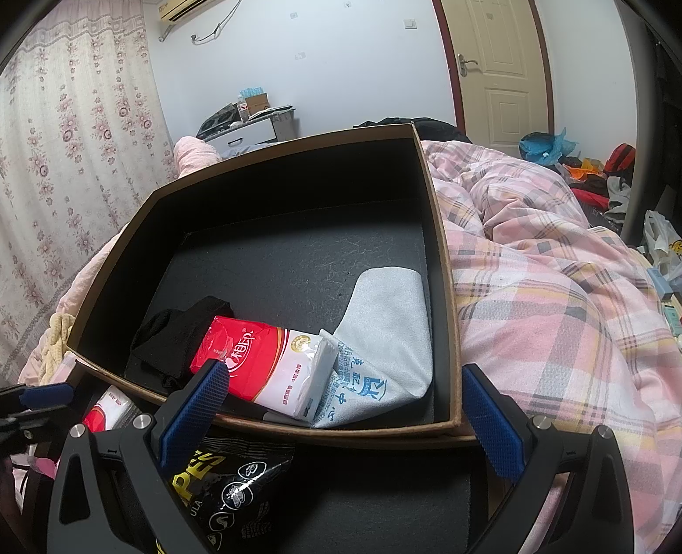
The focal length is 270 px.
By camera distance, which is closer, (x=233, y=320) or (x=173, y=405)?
(x=173, y=405)

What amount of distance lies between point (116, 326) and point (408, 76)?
2311mm

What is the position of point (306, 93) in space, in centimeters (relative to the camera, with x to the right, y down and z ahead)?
(-27.3, -149.0, 183.4)

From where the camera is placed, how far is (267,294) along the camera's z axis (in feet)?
0.797

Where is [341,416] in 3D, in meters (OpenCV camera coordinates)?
(0.001, 0.083, 0.149)

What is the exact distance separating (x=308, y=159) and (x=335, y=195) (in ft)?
0.170

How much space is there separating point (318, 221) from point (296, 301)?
10.1 centimetres

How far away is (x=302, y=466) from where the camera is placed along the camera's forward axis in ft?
0.460

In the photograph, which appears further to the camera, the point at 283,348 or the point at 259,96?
the point at 259,96

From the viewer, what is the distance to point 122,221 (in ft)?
4.411

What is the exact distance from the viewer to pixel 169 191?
289 mm

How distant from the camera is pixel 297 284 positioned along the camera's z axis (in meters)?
0.243

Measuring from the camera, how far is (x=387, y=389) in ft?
0.507

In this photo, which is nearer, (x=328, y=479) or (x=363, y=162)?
(x=328, y=479)

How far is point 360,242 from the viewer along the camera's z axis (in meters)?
0.258

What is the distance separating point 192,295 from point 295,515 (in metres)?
0.238

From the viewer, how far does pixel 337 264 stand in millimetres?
248
